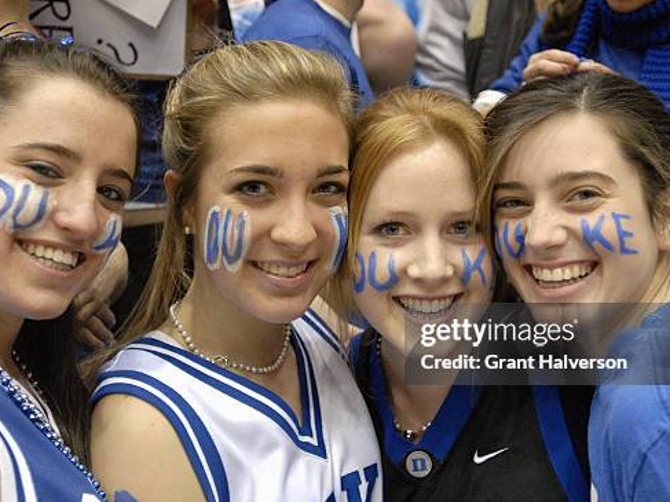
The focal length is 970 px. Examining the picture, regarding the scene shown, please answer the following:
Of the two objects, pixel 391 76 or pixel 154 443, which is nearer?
pixel 154 443

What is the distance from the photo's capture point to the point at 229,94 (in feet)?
6.06

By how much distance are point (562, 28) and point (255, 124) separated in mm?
1359

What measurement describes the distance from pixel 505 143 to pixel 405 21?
5.34 feet

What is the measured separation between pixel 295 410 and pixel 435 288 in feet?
1.20

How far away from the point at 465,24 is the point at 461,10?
0.19ft

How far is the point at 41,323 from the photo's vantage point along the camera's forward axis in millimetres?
1848

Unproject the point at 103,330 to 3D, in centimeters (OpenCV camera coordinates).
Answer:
(-51, 18, 215)

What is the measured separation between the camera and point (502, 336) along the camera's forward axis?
2.03 metres

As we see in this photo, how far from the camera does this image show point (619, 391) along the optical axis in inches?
64.9

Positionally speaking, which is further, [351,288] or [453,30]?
[453,30]

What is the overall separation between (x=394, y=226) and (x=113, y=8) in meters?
1.05

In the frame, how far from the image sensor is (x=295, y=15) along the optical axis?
278cm

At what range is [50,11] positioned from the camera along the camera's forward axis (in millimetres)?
2395

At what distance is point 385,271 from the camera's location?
6.30 feet

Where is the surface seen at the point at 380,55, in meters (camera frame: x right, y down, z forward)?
(0.16, -0.67, 3.35)

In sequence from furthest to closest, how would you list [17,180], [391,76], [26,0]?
[391,76] → [26,0] → [17,180]

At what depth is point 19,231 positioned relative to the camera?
1546 millimetres

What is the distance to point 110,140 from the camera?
64.6 inches

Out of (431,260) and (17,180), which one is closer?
(17,180)

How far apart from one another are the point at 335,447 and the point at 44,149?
0.78m

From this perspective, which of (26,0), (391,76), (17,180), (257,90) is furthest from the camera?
(391,76)

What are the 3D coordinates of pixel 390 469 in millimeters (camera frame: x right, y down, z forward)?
(110, 439, 1950)
